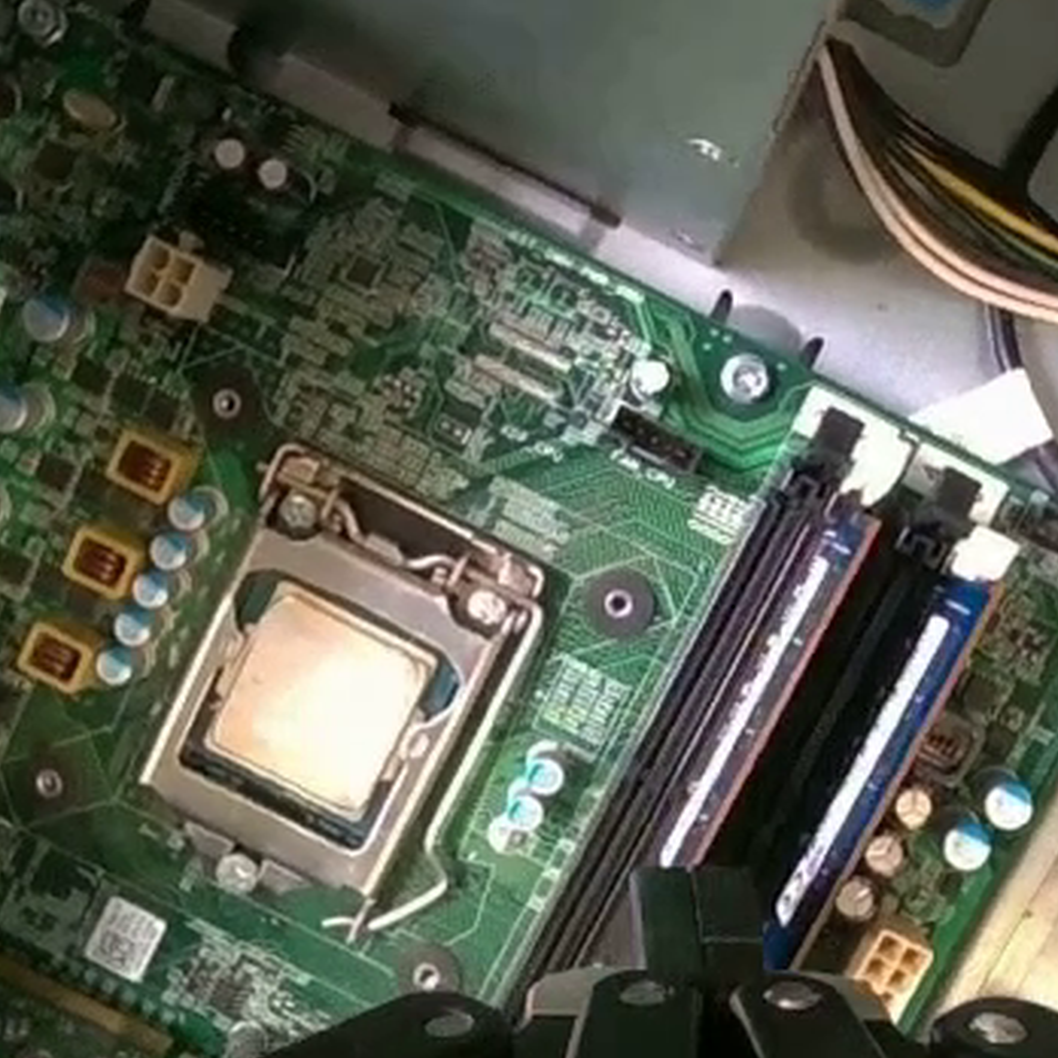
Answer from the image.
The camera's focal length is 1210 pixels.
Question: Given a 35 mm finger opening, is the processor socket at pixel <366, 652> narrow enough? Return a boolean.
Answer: False

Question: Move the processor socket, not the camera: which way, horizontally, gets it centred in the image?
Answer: Right

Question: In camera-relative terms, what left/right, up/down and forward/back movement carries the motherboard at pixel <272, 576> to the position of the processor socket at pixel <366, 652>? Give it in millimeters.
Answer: Right: 16 mm, down: 13 mm and back: 1 mm

